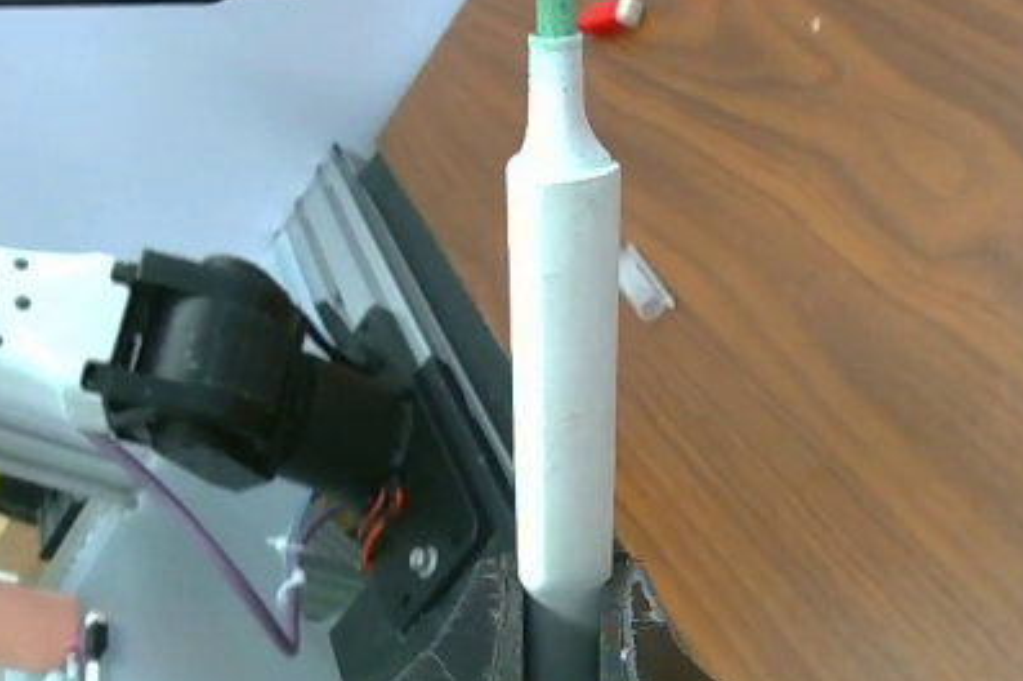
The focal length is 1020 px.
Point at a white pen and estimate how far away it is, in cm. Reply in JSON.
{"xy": [563, 174], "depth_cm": 10.5}
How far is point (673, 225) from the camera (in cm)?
42.4
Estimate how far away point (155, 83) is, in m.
0.635
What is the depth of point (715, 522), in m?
0.358
